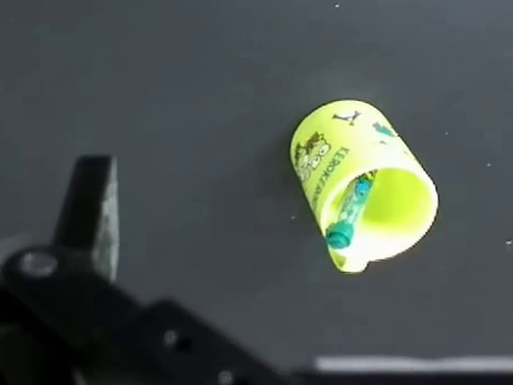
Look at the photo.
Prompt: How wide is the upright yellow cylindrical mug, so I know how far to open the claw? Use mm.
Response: 82 millimeters

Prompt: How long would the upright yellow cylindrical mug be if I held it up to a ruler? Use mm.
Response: 125 millimeters

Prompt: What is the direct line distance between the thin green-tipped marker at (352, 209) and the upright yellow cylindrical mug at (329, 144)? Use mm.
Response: 50 millimeters

